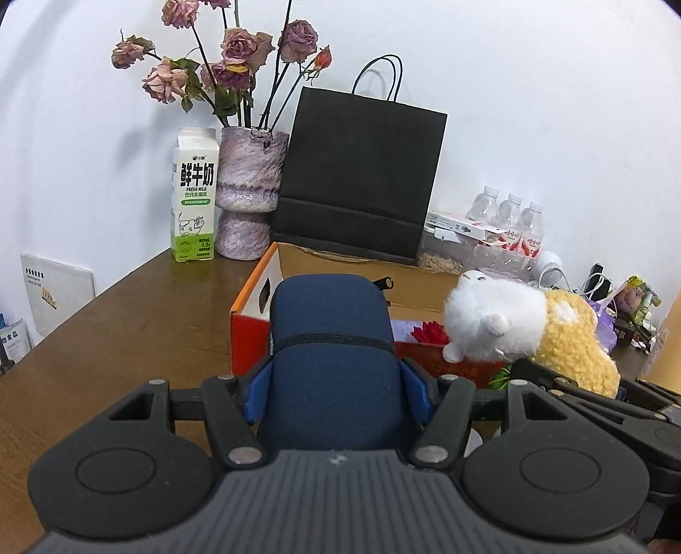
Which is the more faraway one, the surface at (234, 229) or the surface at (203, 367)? surface at (234, 229)
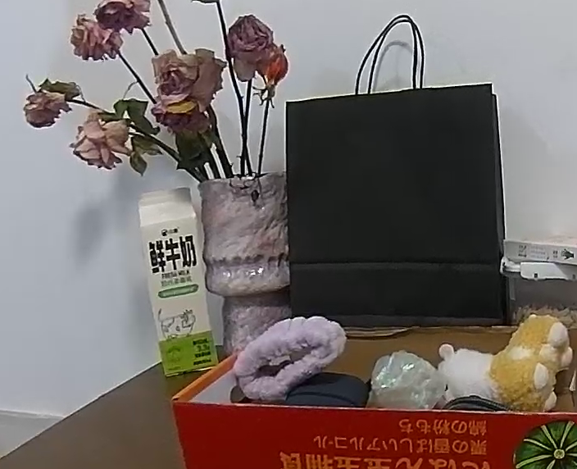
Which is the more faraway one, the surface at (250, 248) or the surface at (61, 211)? surface at (61, 211)
